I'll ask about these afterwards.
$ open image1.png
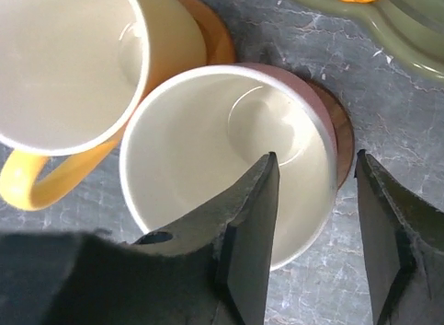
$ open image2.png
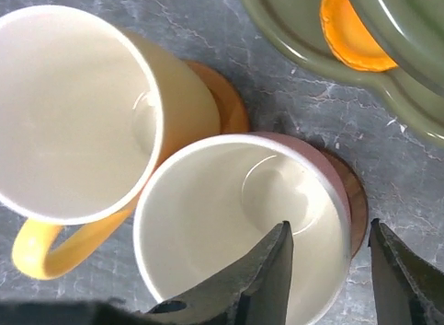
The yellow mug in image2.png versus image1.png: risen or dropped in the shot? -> dropped
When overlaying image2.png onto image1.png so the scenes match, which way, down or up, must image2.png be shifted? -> up
